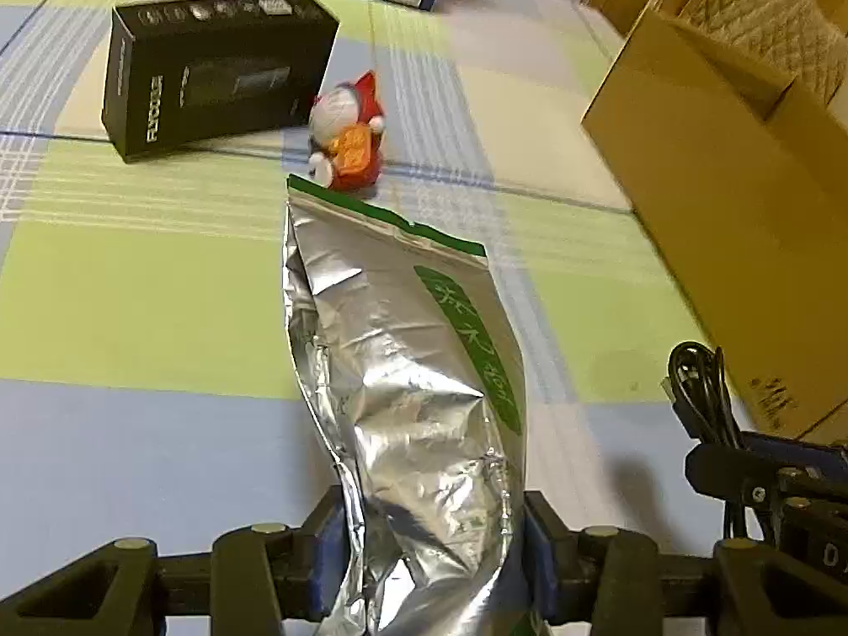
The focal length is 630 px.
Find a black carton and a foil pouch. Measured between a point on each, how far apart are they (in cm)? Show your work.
Black carton: at (219, 65), depth ~ 30.7 cm
Foil pouch: at (406, 358), depth ~ 14.9 cm
Difference across the image ~ 19.5 cm
Depth difference = 30.7 - 14.9 = 15.8 cm
Distance = sqrt(difference across the image**2 + depth difference**2) = sqrt(19.5**2 + 15.8**2) = 25.1 cm
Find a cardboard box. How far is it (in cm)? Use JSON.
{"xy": [841, 316], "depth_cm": 30.4}
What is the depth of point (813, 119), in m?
0.51
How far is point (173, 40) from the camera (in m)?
0.28
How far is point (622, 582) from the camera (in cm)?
8.5
